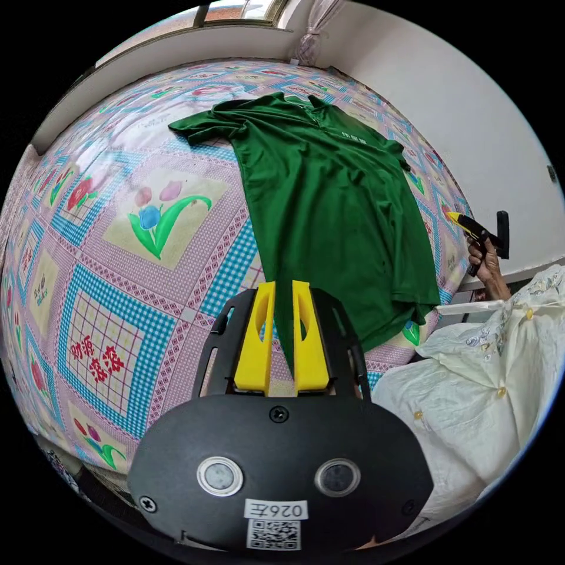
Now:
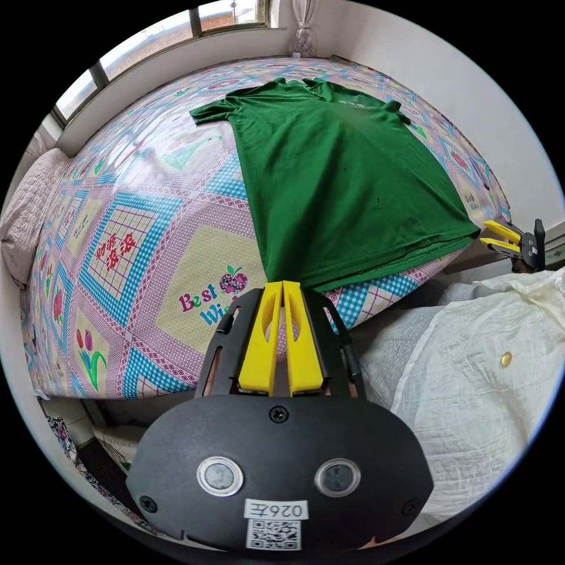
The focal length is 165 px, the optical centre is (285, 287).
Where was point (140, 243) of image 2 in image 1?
[132, 367]
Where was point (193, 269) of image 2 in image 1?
hidden
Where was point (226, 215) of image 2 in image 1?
hidden
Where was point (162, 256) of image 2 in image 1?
[169, 389]
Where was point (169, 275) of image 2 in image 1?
hidden
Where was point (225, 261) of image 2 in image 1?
hidden
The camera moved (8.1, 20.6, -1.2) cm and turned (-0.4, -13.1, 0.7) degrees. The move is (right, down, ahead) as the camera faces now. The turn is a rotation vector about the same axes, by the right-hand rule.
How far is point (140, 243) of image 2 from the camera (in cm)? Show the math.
Match in image 1: (132, 367)
Lens distortion: too large to triangulate
Estimated depth ~ 23.2 cm
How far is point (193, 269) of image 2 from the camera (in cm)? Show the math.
Match in image 1: hidden, so can't triangulate
Estimated depth ~ 22.9 cm
